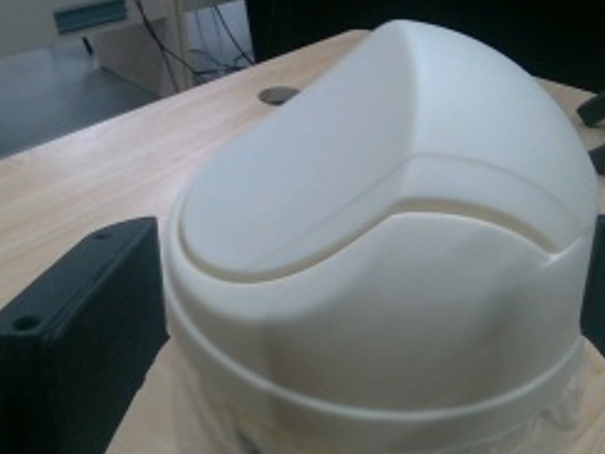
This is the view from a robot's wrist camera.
<question>Is the surface at (23, 391) located more distant from the camera compared to the bin @ (376, 240)? True or false?</question>
<answer>false</answer>
<question>Is the surface at (307, 35) located more distant from the camera compared to the surface at (487, 307)? True or false?</question>
<answer>true</answer>
<question>Is the surface at (53, 18) located more distant from the camera compared to the surface at (393, 450)? True or false?</question>
<answer>true</answer>
